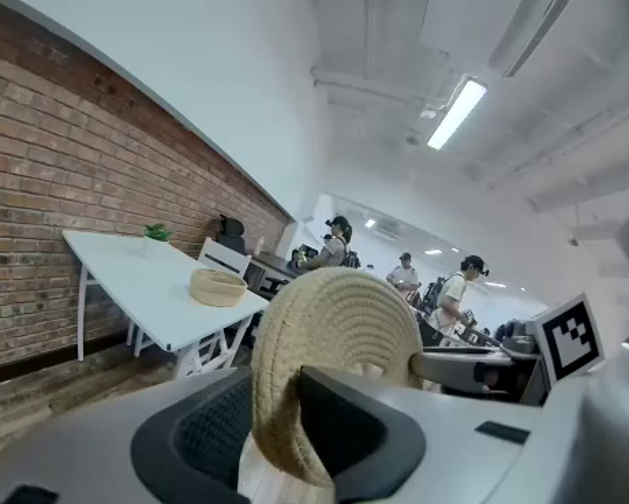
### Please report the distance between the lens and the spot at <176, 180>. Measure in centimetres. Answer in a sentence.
The range from the camera to the spot at <176, 180> is 107.6 centimetres.

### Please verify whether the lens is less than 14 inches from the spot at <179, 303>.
nope

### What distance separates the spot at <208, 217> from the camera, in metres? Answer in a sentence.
The spot at <208, 217> appears at a camera distance of 1.522 metres.

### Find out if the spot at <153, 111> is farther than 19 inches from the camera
yep

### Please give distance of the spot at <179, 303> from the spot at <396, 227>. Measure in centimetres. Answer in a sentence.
The real-world distance between the spot at <179, 303> and the spot at <396, 227> is approximately 453.8 centimetres.

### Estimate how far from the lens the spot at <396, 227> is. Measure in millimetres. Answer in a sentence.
The spot at <396, 227> is at a depth of 4450 millimetres.

